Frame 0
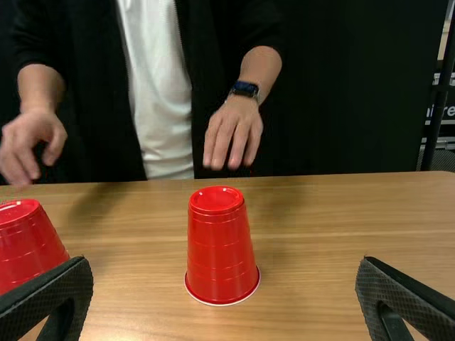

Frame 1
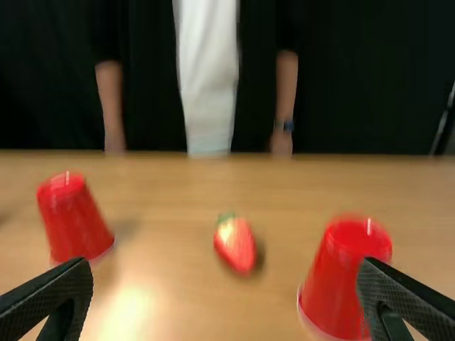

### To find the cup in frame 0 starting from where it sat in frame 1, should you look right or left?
Right

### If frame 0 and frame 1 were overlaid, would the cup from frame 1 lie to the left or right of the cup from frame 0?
Left

